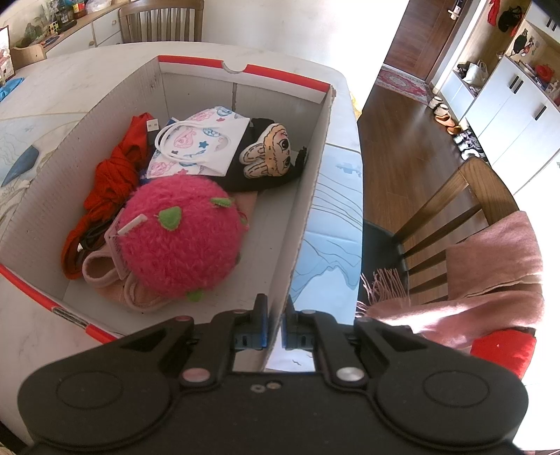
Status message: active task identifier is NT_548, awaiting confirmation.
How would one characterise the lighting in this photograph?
Bright and fairly even
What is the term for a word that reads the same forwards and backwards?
Such a word is called a palindrome.
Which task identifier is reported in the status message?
NT_548
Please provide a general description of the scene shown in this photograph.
An open box with red trim rests on a table indoors and holds a fuzzy pink round item, a bundle of red cord and several fabric items. A black gripper extends into view from the bottom edge. Beyond the table are wooden chairs, white cabinets, a row of shoes and a brown door.
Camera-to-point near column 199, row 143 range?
21.0 cm
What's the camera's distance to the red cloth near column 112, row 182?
20.0 cm
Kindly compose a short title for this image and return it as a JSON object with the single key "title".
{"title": "Gripper Above an Open Box of Household Items"}
